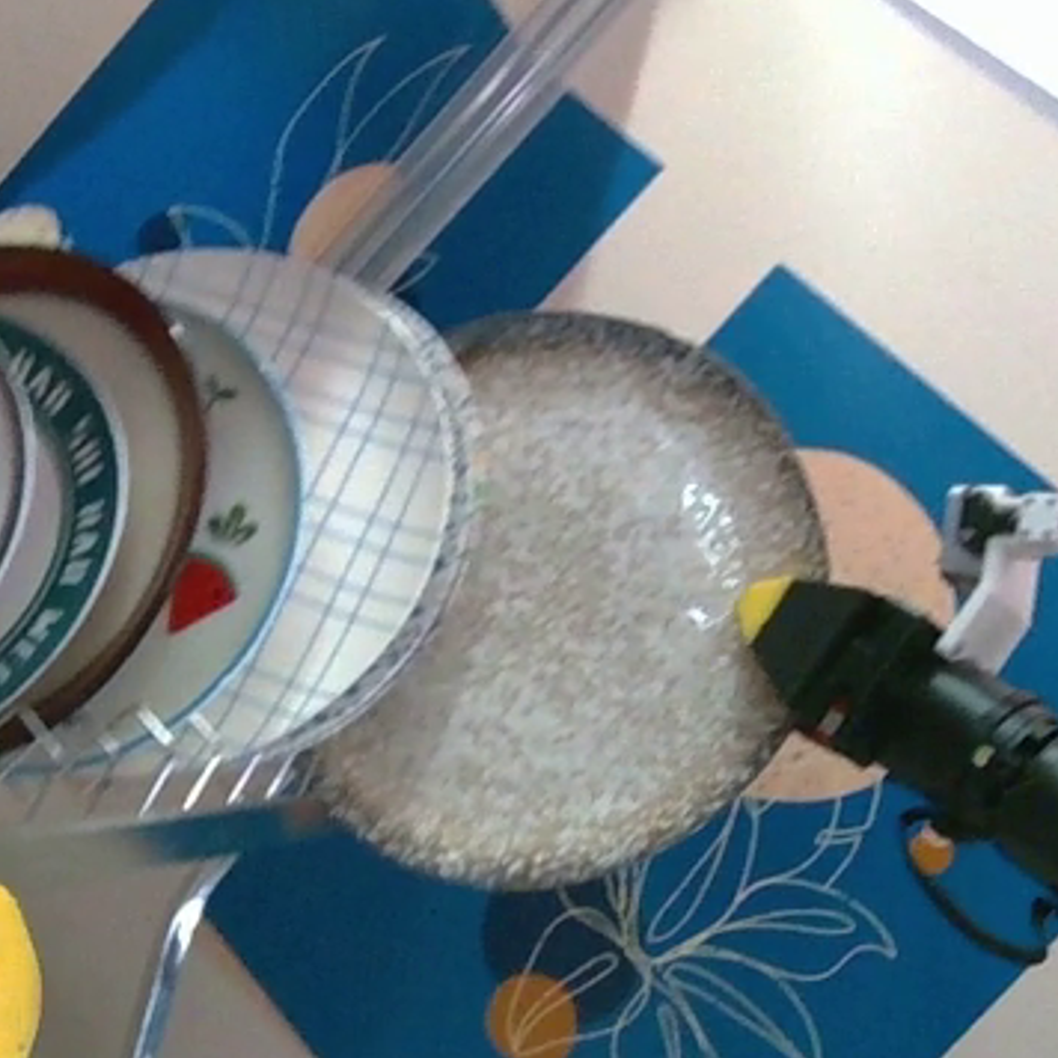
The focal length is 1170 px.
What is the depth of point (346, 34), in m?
0.71
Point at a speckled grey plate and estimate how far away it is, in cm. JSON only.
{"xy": [586, 705], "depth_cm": 54.7}
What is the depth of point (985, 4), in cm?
212.5
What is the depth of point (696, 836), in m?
0.76
